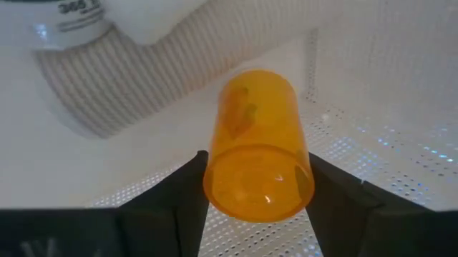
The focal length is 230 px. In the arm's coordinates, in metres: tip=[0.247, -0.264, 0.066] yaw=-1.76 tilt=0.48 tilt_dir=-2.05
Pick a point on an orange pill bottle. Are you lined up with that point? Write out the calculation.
Orange pill bottle: pixel (257, 145)
Spot straight below the gripper: (250, 167)
Gap right in the picture ≈ -0.010 m (as if seen from straight overhead; perspective puts the point's pixel right of the landing spot)
Gap up in the picture ≈ 0.026 m
Picture right, in the arm's axes = (cos(yaw), sin(yaw)) = (cos(-1.76), sin(-1.76)) = (-0.188, -0.982)
Picture up, in the arm's axes = (-sin(yaw), cos(yaw)) = (0.982, -0.188)
Move = gap right × picture right + gap up × picture up = -0.010 × (-0.188, -0.982) + 0.026 × (0.982, -0.188) = (0.027, 0.005) m
Target = tip + move = (0.247, -0.264) + (0.027, 0.005) = (0.274, -0.259) m
Distance to move = √(0.027² + 0.005²) = 0.027 m
Lined up (within 0.02 m)? 0.027 ≥ 0.02, so no
